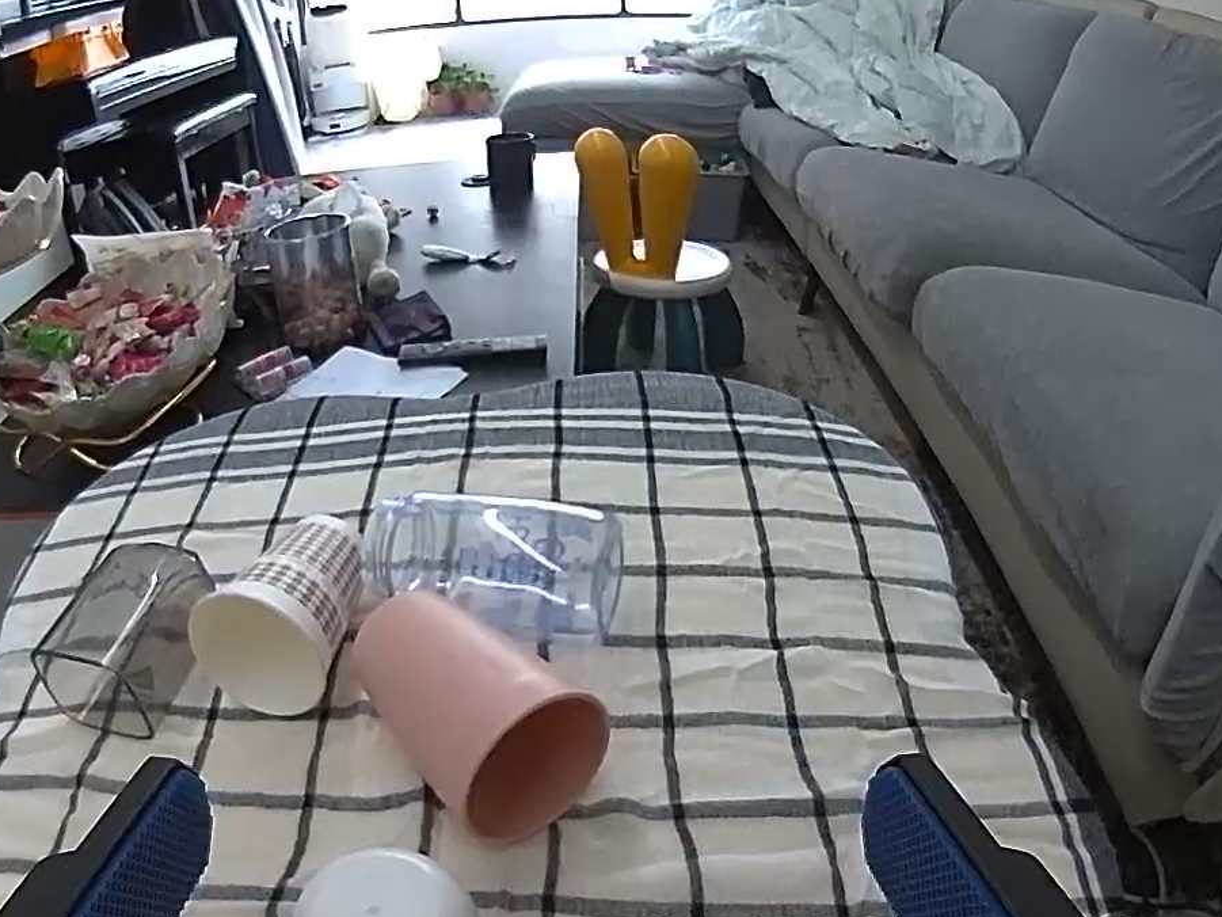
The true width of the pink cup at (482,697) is 6.4 centimetres.
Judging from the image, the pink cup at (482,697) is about 11.6 centimetres long.
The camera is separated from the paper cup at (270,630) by 36.4 centimetres.
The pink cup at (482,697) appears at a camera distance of 30.9 centimetres.
